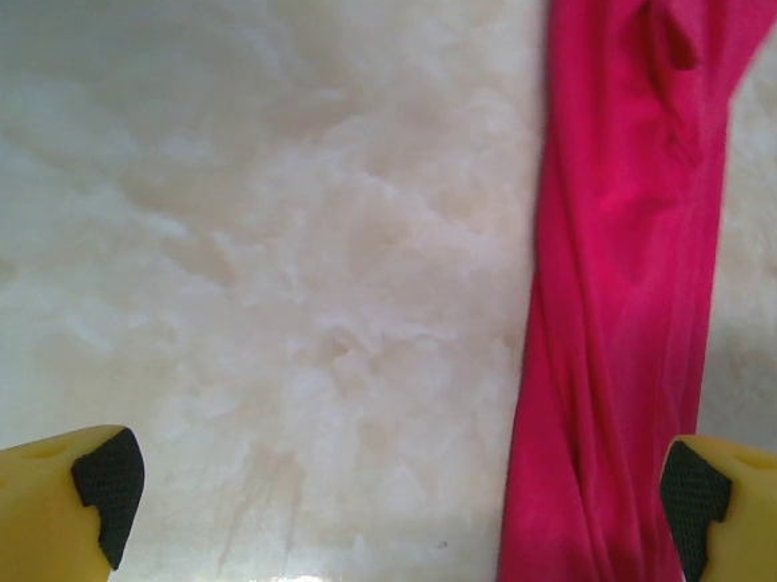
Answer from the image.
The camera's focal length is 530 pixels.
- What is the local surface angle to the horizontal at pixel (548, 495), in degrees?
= 15
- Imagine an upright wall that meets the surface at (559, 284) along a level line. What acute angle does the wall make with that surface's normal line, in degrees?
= 47
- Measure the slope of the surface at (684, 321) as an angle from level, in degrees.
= 8
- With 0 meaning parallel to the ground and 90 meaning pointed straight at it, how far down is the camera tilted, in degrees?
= 62
